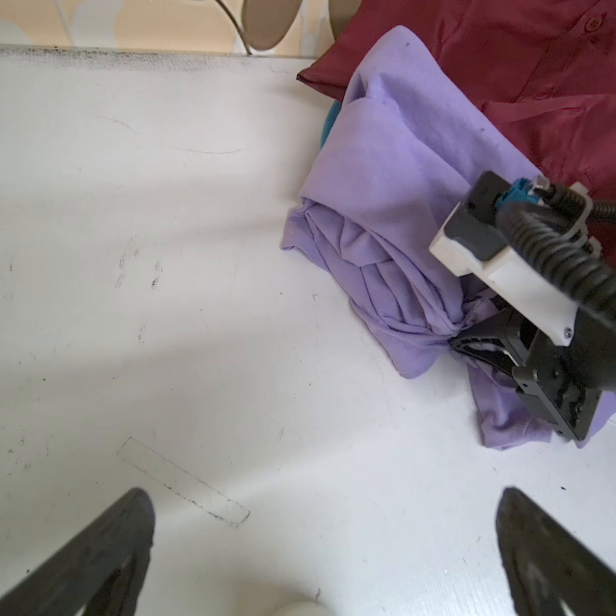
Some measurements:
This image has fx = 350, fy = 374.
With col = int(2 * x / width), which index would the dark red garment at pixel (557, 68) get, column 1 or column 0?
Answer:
column 1
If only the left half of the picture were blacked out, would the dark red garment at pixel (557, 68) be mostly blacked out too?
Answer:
no
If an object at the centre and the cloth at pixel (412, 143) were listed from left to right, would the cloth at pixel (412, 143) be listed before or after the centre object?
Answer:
after
